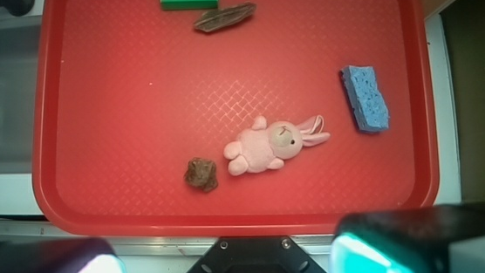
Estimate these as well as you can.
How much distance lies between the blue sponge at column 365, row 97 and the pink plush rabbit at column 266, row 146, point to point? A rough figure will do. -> 111 mm
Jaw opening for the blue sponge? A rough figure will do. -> 31 mm
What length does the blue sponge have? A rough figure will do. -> 68 mm
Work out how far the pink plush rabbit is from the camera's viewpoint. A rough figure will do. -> 268 mm
